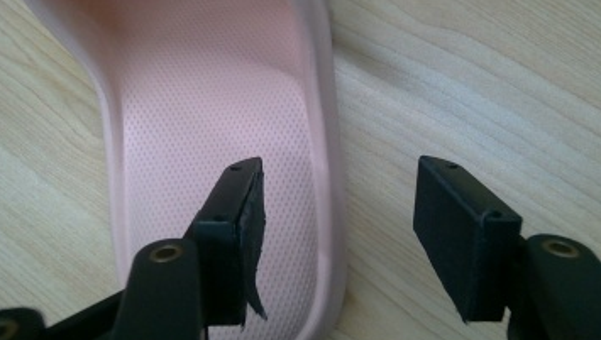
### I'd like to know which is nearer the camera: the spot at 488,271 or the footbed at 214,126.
the spot at 488,271

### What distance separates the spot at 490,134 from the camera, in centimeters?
roughly 15.9 cm

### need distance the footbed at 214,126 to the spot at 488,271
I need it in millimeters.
roughly 103 mm

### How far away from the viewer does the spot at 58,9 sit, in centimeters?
roughly 11.5 cm

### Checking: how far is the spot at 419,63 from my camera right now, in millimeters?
roughly 165 mm

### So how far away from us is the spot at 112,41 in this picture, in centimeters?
roughly 14.1 cm

